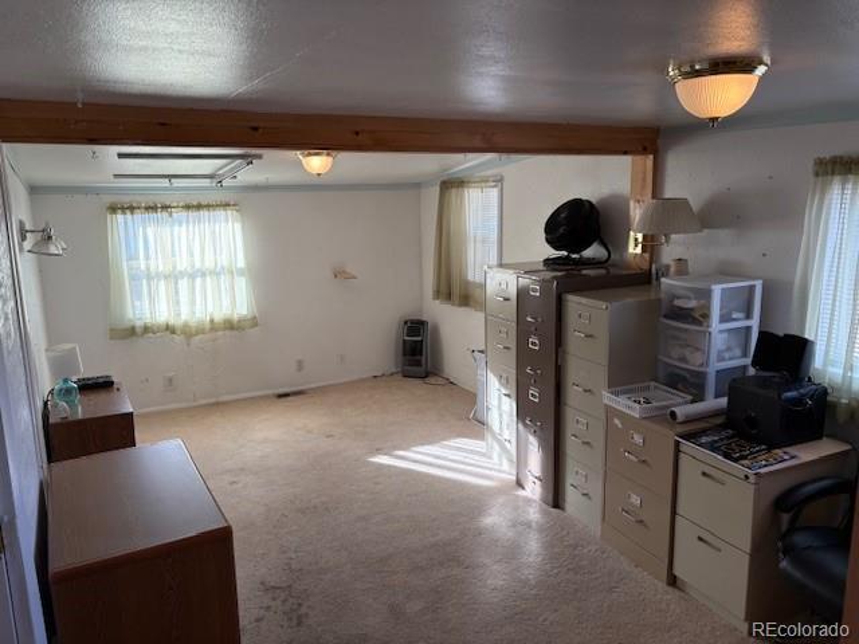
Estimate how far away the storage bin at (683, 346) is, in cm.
311.5
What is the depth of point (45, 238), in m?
3.38
